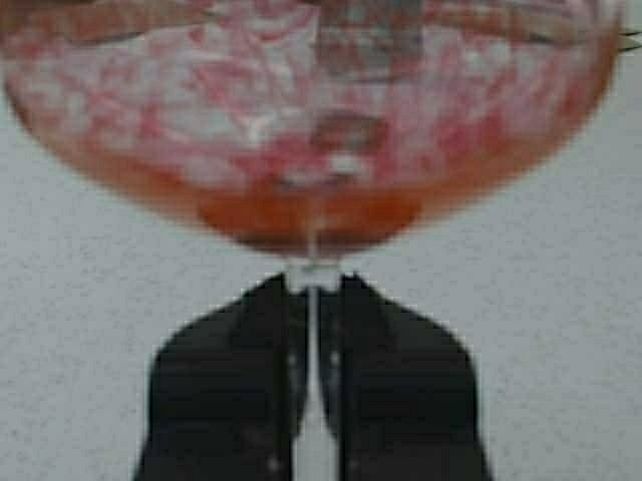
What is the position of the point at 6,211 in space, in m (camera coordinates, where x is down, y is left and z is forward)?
(-0.025, 0.161, 0.335)

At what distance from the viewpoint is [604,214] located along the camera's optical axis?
35.3 cm

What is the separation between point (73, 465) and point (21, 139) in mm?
287

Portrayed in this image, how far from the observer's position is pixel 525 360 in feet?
0.806

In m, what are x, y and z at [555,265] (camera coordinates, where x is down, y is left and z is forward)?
(0.002, -0.107, 0.306)

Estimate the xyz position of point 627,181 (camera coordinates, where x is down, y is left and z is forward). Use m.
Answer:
(-0.047, -0.180, 0.393)

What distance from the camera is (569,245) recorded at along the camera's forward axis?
32.3cm

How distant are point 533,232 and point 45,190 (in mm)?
257

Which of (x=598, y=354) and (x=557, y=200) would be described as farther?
(x=557, y=200)

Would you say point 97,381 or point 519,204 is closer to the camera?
point 97,381

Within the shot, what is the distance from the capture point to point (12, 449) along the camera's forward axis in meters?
0.202

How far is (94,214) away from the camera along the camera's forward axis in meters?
0.335

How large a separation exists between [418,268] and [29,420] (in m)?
0.170

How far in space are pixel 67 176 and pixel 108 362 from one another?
0.571 feet

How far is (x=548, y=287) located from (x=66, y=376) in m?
0.199

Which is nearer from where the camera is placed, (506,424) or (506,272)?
(506,424)

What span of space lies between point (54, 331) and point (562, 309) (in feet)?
0.666

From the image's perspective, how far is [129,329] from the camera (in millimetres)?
255

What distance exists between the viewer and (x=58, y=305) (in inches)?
10.51

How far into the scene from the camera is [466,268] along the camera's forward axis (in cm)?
30.1

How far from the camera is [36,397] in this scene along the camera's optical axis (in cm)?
22.1
